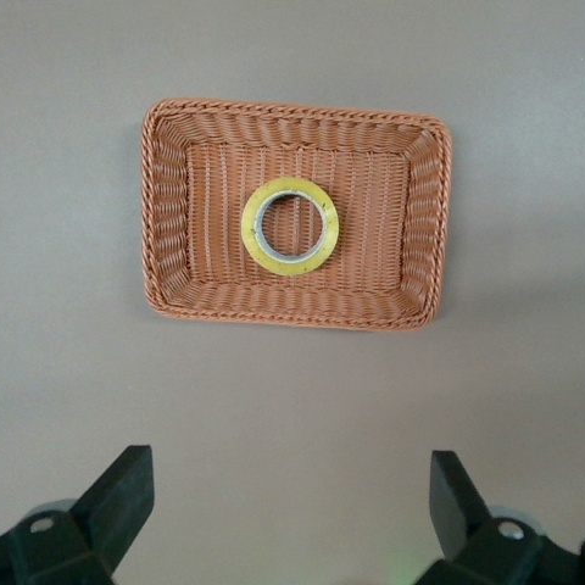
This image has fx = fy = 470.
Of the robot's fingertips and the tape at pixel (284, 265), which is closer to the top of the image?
the tape at pixel (284, 265)

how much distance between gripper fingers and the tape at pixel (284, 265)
15.9 in

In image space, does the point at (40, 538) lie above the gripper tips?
no

